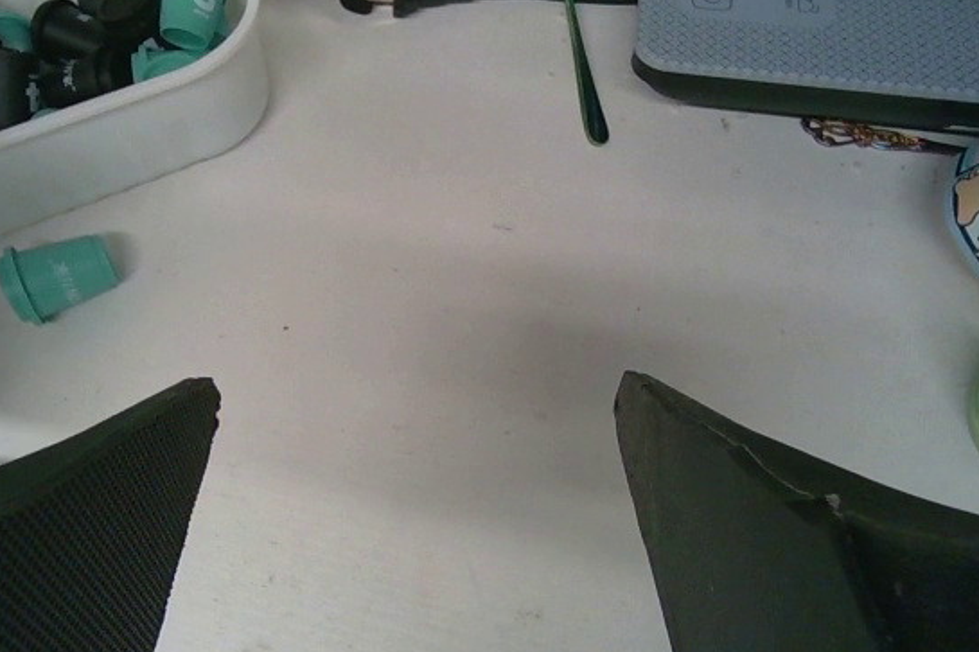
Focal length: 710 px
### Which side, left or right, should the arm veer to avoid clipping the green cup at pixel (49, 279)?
Right

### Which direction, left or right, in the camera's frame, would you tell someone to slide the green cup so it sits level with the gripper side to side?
Right

